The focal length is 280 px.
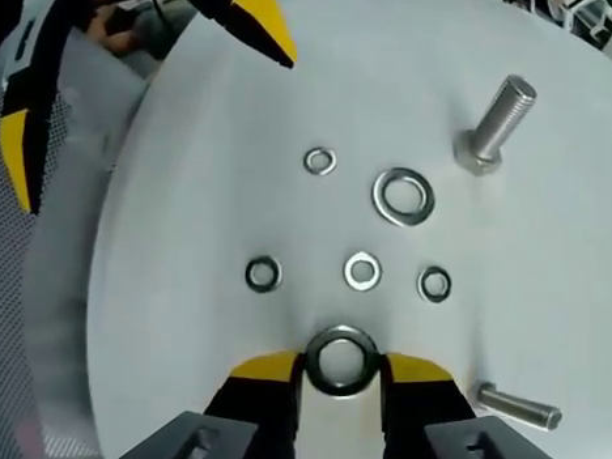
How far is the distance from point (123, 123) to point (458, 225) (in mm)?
267

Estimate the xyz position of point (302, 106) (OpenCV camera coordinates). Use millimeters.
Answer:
(-3, -82, 172)

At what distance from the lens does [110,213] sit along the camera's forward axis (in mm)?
159

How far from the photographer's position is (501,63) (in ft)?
0.617

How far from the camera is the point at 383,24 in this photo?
212 mm

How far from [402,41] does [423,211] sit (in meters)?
0.173

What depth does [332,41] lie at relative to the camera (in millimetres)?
201

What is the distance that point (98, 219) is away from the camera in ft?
0.533

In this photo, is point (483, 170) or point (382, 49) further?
point (382, 49)

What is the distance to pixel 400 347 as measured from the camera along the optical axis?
4.60 inches

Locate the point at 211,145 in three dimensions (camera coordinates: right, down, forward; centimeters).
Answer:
(-6.2, -5.4, 16.7)

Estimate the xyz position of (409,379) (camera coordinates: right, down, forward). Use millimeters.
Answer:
(34, 51, 80)

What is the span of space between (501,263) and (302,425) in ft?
0.439

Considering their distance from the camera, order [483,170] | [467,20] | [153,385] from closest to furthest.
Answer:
[153,385] → [483,170] → [467,20]

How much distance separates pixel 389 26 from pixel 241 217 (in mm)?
231

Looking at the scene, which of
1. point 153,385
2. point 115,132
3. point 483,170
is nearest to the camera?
point 153,385

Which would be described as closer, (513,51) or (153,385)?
(153,385)

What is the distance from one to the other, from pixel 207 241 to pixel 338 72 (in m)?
0.150

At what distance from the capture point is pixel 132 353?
0.410 ft

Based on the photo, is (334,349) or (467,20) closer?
(334,349)

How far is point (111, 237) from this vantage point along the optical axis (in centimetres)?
15.2

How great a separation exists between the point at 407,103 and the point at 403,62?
5.3cm

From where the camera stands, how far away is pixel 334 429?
0.106 meters
